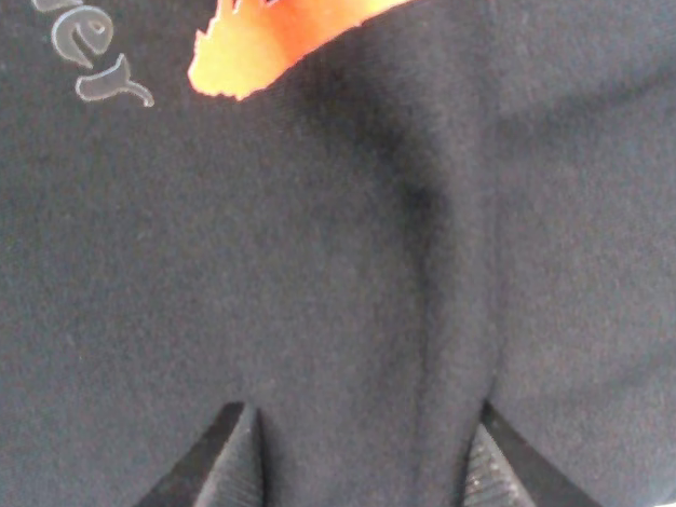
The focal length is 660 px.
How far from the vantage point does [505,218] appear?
11.7 cm

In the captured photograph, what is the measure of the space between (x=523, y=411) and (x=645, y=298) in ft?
0.101

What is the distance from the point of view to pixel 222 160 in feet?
0.367

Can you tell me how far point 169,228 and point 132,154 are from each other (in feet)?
0.045

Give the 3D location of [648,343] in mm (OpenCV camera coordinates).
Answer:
(58, 17, 125)

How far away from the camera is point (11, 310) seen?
11.6 centimetres

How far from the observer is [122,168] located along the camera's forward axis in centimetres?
11.1

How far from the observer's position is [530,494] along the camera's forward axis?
8.0 centimetres

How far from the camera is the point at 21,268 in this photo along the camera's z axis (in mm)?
114

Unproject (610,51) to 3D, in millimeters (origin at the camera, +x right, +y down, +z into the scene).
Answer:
(44, -33, 107)

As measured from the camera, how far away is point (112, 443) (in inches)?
4.84

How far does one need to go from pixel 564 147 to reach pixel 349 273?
4.3 cm

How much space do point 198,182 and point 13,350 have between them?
45mm

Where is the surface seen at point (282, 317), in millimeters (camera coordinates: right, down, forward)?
(-10, 12, 118)

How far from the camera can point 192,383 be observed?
12.0 centimetres

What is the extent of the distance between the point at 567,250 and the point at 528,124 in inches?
0.98

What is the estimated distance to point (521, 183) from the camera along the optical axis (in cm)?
11.5

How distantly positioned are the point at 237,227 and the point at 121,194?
2.0 centimetres
